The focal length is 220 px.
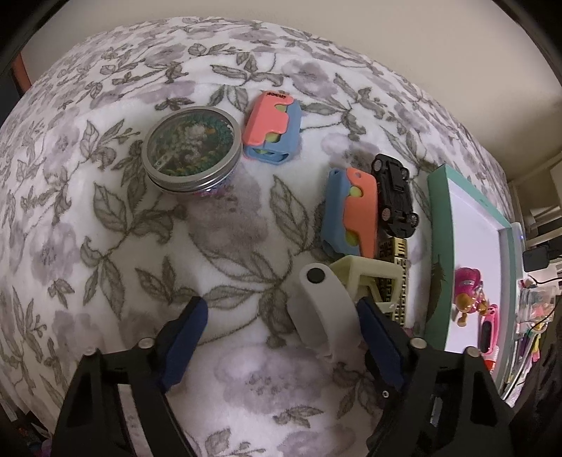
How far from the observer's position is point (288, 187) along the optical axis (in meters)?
0.161

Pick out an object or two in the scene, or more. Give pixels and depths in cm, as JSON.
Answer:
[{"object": "black toy car", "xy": [394, 195], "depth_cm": 15.4}, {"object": "orange-blue case", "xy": [353, 210], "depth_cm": 14.5}, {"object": "round tin", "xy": [193, 149], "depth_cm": 12.2}]

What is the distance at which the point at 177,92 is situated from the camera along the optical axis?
0.162 metres

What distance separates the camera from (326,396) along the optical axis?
12.8 cm

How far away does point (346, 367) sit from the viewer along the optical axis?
0.137 metres

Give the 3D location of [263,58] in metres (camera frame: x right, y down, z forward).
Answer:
(-0.020, -0.231, 0.200)

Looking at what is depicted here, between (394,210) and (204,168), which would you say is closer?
(204,168)

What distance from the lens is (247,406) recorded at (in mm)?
116

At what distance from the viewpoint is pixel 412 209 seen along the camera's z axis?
15.6 cm

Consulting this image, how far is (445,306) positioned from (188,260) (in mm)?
207

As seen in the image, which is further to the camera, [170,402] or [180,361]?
[170,402]

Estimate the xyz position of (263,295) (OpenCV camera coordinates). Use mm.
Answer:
(-11, 35, 139)

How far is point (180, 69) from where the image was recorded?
17.5cm

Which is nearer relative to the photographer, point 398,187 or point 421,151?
point 398,187

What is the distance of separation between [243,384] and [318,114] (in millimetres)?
242

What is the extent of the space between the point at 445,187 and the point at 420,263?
0.274 ft

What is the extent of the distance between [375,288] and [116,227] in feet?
0.629

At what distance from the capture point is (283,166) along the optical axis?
0.165m
